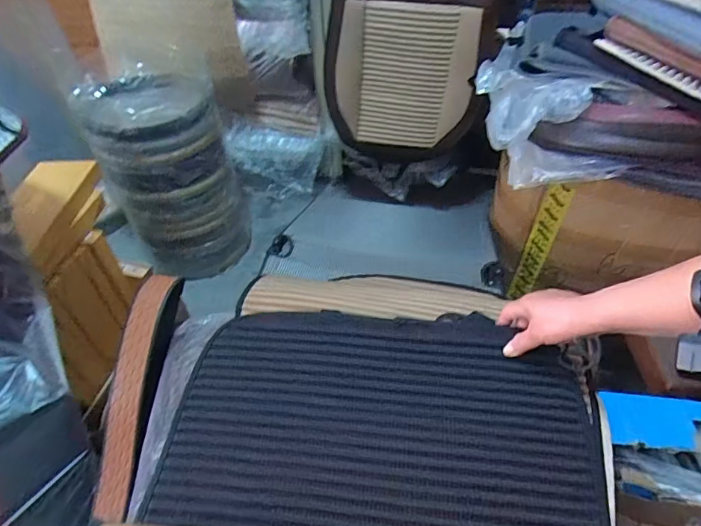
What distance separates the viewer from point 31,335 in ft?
2.600

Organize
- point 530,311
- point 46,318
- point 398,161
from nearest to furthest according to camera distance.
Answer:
point 530,311 < point 46,318 < point 398,161

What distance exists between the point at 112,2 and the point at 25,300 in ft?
3.602

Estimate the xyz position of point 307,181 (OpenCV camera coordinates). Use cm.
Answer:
(-17.4, -33.1, 181.2)

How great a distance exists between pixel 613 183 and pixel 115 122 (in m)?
1.253

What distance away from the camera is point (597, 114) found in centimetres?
84.3

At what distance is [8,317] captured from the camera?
2.521ft

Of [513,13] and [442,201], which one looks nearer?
[513,13]

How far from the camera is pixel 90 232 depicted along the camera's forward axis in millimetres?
1038

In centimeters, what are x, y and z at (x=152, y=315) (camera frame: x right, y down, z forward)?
(-29.2, 7.8, 66.3)

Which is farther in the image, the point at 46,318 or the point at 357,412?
the point at 46,318

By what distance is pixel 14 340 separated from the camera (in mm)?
773

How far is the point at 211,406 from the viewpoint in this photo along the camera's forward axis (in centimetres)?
52.1

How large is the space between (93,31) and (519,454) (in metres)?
1.815

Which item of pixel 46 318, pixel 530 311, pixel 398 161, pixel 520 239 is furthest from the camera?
pixel 398 161

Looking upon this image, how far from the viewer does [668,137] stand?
79.6cm

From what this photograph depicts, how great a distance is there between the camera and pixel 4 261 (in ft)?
2.545

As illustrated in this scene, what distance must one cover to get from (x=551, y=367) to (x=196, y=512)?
41.6cm

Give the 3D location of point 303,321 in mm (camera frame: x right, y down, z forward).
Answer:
(-60, 76, 578)

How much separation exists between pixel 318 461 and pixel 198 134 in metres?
1.112

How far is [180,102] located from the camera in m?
1.334

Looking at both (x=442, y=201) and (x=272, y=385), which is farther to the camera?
(x=442, y=201)

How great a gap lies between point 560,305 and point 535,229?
0.631 m
